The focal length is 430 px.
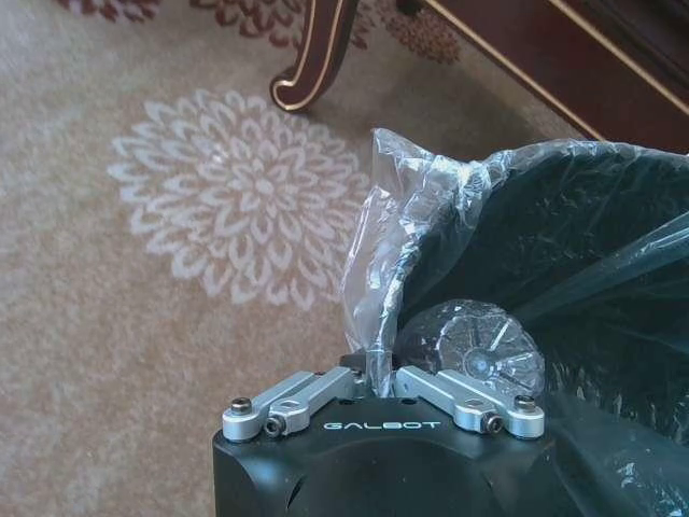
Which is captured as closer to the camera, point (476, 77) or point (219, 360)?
point (219, 360)

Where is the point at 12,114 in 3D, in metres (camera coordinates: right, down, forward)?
(-0.462, -0.206, 0.578)

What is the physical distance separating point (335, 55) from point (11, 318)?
1.977 ft

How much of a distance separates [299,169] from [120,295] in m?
0.374

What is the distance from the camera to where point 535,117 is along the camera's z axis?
51.72 inches

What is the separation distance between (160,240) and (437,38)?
1.089 metres

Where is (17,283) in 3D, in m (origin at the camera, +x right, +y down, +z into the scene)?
(-0.381, 0.022, 0.484)

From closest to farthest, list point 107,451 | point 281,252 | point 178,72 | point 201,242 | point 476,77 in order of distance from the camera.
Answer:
point 107,451
point 201,242
point 281,252
point 178,72
point 476,77

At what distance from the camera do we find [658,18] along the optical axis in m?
0.500

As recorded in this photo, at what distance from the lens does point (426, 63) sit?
117.1 centimetres

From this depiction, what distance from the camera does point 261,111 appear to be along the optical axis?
79.4cm

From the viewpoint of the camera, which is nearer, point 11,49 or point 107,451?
point 107,451

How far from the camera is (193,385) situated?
20.25 inches

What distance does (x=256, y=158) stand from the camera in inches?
28.80

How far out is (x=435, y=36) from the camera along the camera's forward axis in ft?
4.192

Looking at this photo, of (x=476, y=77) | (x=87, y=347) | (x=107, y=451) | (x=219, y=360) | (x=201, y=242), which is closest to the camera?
(x=107, y=451)

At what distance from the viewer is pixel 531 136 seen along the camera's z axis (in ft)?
4.046

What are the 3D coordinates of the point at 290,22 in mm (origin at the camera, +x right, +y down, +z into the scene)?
(-133, -562, 976)

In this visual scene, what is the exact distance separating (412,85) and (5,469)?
3.478 ft

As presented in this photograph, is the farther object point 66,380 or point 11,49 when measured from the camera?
point 11,49

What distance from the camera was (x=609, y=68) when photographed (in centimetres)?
55.8

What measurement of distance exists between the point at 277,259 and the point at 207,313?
14.0 centimetres

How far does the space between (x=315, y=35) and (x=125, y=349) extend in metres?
0.561
